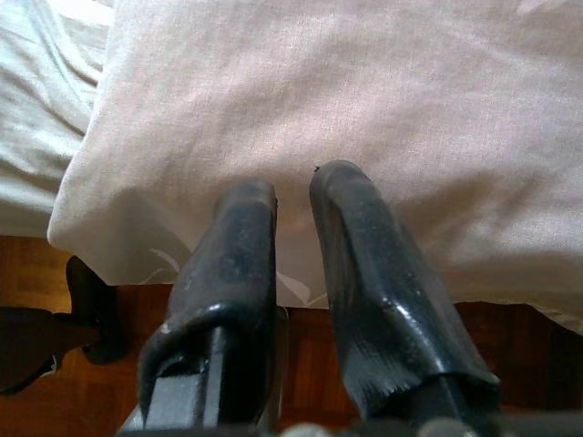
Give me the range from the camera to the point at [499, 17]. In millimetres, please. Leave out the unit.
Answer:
135
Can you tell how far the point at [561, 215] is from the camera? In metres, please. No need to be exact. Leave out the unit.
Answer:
0.14
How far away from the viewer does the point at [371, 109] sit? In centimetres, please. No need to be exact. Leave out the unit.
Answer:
14
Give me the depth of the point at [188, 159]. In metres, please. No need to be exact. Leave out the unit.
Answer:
0.14
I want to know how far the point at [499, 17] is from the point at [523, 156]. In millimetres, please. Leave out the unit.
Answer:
52
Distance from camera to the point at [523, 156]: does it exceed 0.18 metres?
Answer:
no
